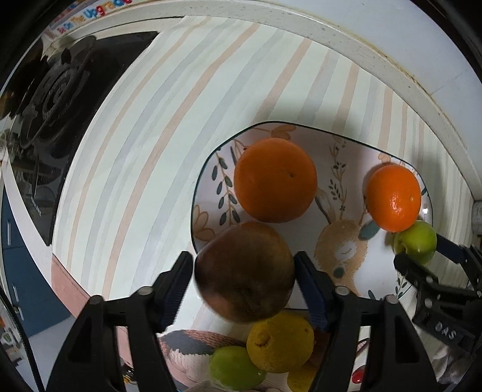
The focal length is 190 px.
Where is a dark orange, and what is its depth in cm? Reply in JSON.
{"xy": [275, 175], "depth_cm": 11.1}
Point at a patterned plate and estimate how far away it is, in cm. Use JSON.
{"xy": [337, 232], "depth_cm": 15.9}
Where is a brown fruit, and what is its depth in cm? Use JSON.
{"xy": [245, 270], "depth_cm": 8.7}
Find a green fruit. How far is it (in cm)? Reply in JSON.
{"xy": [231, 361], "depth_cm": 12.6}
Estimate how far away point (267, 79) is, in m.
0.175
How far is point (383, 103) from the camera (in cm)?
17.1
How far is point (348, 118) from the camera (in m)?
0.171
